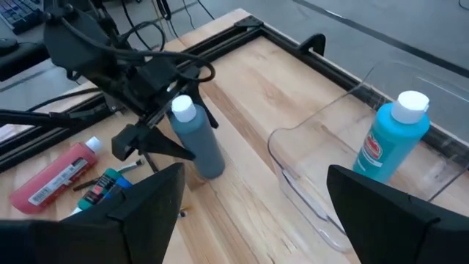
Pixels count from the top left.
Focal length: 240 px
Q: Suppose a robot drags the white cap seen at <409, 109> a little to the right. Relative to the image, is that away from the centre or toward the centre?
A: away from the centre
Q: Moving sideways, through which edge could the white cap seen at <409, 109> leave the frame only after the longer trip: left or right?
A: left
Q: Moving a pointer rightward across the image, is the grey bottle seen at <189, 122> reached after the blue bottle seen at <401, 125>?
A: no
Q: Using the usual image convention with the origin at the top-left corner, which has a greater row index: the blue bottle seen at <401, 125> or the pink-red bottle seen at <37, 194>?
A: the pink-red bottle
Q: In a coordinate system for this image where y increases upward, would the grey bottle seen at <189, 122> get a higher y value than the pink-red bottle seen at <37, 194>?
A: yes
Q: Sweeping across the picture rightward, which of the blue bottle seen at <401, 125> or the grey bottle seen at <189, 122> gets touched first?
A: the grey bottle
